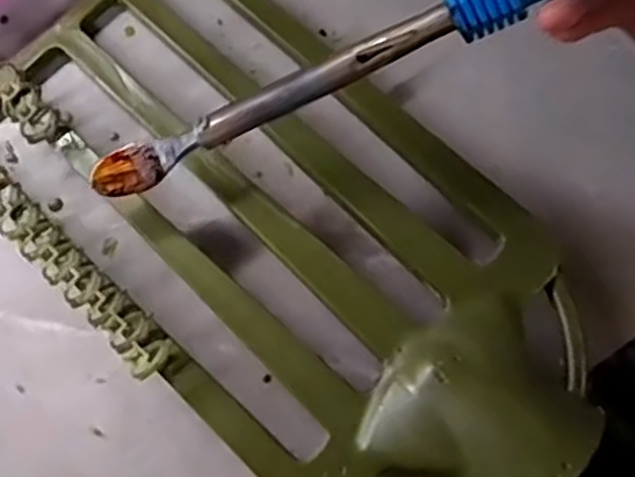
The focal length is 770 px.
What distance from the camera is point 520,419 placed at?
0.343 metres

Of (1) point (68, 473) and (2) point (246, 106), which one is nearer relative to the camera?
(2) point (246, 106)

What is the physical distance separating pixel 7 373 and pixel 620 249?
326 mm

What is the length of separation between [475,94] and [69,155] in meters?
0.221

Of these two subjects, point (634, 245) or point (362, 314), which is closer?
point (362, 314)

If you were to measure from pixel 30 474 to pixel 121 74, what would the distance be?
210 millimetres

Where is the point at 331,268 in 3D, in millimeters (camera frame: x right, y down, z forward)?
(6, 14, 375)

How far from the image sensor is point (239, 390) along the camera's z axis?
39.6 cm

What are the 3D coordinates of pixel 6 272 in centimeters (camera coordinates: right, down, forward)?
(-16.5, 1.8, 39.2)

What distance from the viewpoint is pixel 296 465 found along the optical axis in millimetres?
358

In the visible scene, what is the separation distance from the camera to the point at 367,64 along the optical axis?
1.026 feet

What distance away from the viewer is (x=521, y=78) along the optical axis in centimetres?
42.6

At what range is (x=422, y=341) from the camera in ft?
1.204

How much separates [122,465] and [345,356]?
0.125m

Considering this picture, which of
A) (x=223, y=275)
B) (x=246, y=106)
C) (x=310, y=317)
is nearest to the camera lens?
(x=246, y=106)

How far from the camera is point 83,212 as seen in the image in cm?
40.1

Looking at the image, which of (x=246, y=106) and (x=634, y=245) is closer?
(x=246, y=106)

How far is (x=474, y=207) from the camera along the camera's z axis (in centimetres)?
38.5

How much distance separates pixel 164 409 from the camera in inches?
15.51

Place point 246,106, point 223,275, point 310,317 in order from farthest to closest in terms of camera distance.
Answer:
point 310,317, point 223,275, point 246,106

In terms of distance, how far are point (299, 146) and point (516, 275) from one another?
120 millimetres

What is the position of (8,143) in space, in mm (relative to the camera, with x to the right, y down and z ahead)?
(-168, -51, 400)

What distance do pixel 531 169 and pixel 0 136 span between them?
29.0 cm
